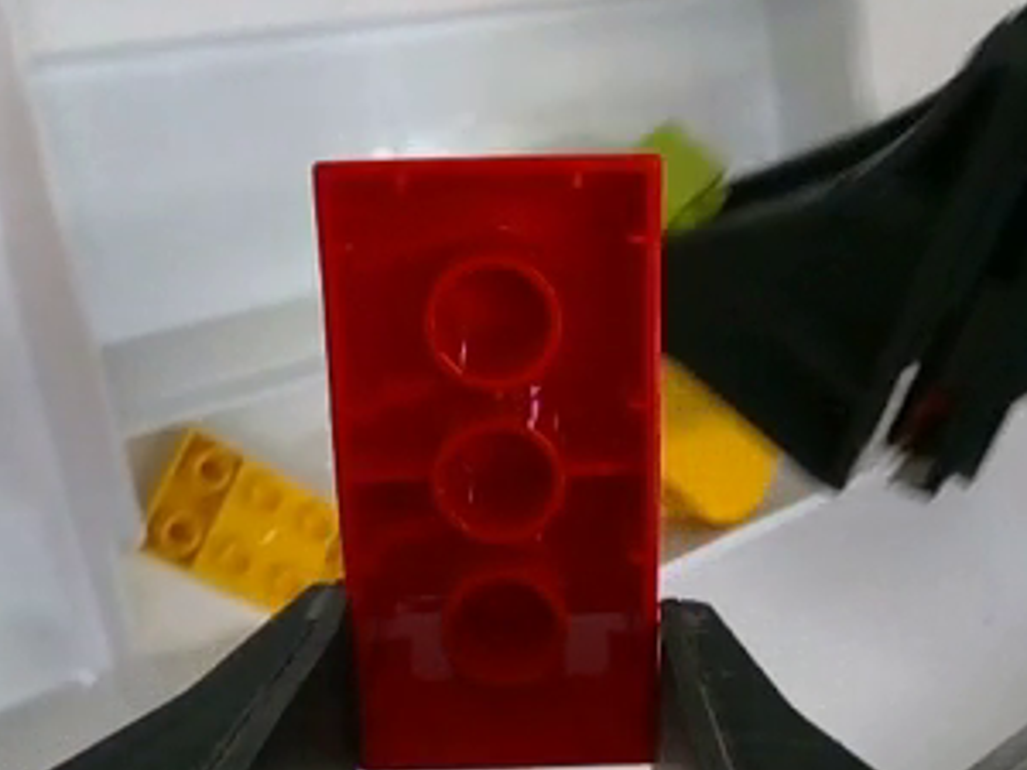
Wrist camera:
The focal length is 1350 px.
Before the grasp: does the small red plastic brick at pixel (487, 282) fit within a 3.1 inches grip aperture? Write 1 for yes and 0 for no. 1
